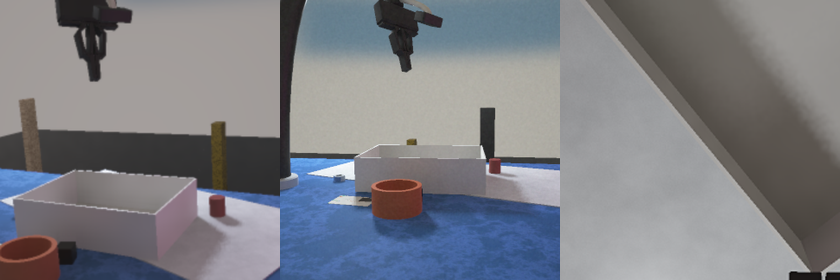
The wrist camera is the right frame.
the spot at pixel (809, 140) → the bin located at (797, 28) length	8.5 centimeters
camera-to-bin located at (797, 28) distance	36.3 centimeters
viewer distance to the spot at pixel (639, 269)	40.2 centimeters
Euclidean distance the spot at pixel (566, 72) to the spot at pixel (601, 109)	3.6 centimeters
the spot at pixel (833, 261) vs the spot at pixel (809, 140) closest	The spot at pixel (833, 261)
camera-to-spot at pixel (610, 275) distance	40.4 centimeters
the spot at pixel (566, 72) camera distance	38.4 centimeters
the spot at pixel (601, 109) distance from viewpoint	38.6 centimeters
